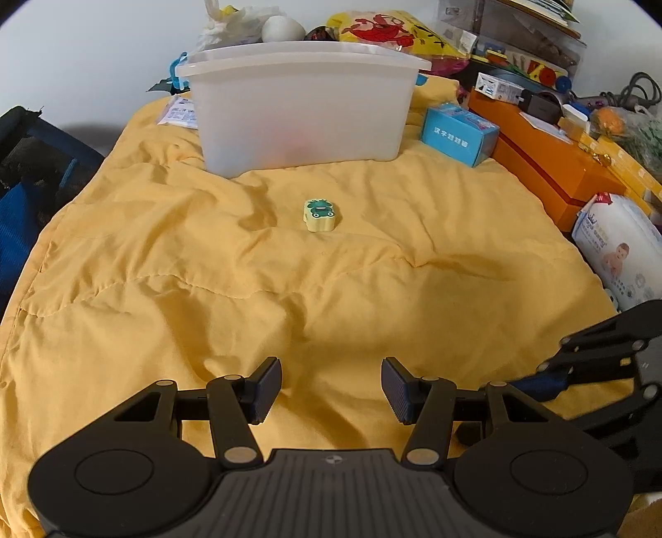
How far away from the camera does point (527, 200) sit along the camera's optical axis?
12.93 inches

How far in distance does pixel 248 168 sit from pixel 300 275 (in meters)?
0.172

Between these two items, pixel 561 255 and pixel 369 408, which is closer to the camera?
pixel 369 408

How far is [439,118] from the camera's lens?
1.268 ft

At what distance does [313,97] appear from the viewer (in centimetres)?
27.0

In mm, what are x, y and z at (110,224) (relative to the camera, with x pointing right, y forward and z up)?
(-226, 253, 72)

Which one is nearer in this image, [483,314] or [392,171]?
[483,314]

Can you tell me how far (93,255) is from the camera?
22.3 cm

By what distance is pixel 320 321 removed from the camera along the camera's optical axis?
8.19 inches

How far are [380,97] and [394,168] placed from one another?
3.69 inches

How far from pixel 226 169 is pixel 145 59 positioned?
65.0cm

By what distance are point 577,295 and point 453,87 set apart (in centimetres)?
38.3

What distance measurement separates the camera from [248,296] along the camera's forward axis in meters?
0.215

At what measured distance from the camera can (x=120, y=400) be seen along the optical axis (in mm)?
150

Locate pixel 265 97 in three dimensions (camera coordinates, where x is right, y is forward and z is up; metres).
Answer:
(-0.065, 0.256, 0.194)

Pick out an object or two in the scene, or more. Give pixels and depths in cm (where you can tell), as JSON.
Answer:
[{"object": "translucent white plastic bin", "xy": [301, 111], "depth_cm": 28.1}, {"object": "yellow quilt", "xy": [165, 269], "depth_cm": 22.2}, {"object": "light blue box", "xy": [459, 132], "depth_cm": 37.6}, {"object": "white wipes pack", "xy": [621, 244]}]

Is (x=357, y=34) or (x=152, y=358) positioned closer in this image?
(x=152, y=358)

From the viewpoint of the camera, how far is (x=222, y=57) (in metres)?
0.312
